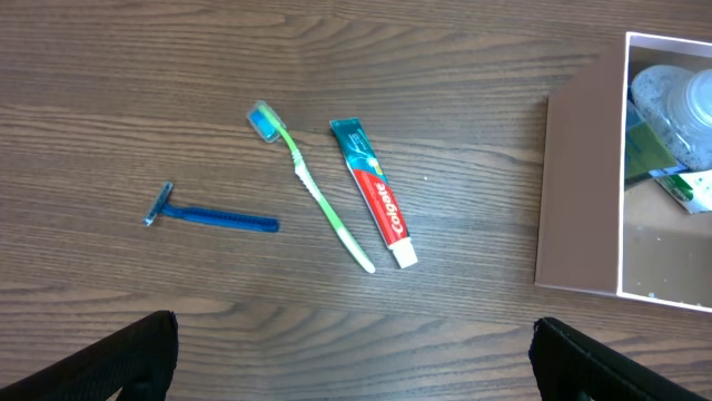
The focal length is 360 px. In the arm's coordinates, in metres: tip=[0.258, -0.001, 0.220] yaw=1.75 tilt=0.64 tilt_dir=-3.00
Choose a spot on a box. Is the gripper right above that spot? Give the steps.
Box: pixel (636, 267)
Where the gripper would land: (347, 286)
Offset right in the picture ≈ 0.262 m
Offset up in the picture ≈ 0.020 m
Picture right, in the arm's axes = (cos(yaw), sin(yaw)) = (cos(1.75), sin(1.75)) = (-0.178, 0.984)
Picture up, in the arm's axes = (-sin(yaw), cos(yaw)) = (-0.984, -0.178)
Move = offset right · picture right + offset up · picture up = 0.262 · (-0.178, 0.984) + 0.020 · (-0.984, -0.178) = (-0.066, 0.254) m
Goal = tip + move = (0.258, -0.001) + (-0.066, 0.254) = (0.192, 0.253) m
Distance to move = √((-0.066)² + 0.254²) = 0.262 m
Lined up (within 0.02 m)? 0.262 ≥ 0.02, so no
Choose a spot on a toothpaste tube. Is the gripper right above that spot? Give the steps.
Toothpaste tube: pixel (362, 162)
Where the gripper would land: (347, 286)
Offset right in the picture ≈ 0.011 m
Offset up in the picture ≈ 0.109 m
Picture right, in the arm's axes = (cos(yaw), sin(yaw)) = (cos(1.75), sin(1.75)) = (-0.178, 0.984)
Picture up, in the arm's axes = (-sin(yaw), cos(yaw)) = (-0.984, -0.178)
Move = offset right · picture right + offset up · picture up = 0.011 · (-0.178, 0.984) + 0.109 · (-0.984, -0.178) = (-0.109, -0.009) m
Goal = tip + move = (0.258, -0.001) + (-0.109, -0.009) = (0.149, -0.010) m
Distance to move = √((-0.109)² + (-0.009)²) = 0.109 m
Lined up (within 0.02 m)? 0.109 ≥ 0.02, so no
